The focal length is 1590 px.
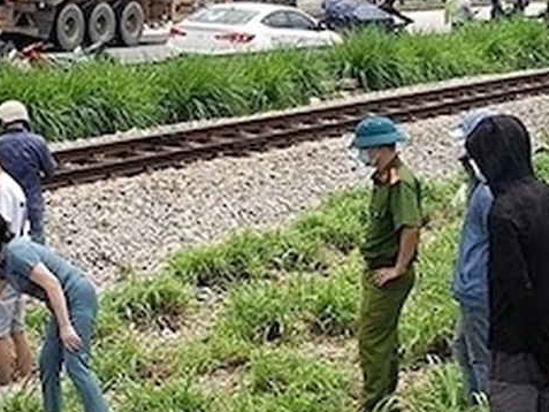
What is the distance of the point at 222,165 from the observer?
16.9 meters

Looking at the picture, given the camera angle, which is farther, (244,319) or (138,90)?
(138,90)

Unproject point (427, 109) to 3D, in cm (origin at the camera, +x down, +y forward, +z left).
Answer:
(-130, 2176, -206)

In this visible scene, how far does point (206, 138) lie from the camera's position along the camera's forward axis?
59.2 ft

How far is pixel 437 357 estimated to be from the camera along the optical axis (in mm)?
9784

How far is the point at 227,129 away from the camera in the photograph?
18.6 meters

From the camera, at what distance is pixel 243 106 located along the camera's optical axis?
20864mm

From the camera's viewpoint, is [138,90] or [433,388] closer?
[433,388]

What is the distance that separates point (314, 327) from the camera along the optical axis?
10906 mm

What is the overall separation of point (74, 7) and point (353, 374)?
71.2 ft

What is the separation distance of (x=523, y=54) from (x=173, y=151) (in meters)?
12.7

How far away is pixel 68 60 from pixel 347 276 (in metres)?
10.7

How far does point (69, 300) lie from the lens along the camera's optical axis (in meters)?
8.00

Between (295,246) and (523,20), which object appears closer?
(295,246)

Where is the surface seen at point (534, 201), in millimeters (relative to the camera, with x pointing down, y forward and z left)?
(-15, 6008, -964)

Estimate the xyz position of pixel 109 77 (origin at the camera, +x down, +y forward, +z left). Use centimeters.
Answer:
(-156, 1923, 199)

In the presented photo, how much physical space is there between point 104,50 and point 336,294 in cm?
1510

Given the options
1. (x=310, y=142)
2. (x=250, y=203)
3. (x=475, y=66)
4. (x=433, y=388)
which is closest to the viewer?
(x=433, y=388)

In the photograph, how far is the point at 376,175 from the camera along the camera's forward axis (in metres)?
8.02

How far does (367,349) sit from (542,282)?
2485 mm

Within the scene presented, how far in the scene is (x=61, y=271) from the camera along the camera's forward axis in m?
7.96

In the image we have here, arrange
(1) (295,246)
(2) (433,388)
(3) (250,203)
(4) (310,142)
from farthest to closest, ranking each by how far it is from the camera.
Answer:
(4) (310,142) → (3) (250,203) → (1) (295,246) → (2) (433,388)

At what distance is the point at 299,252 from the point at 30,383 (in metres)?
4.56
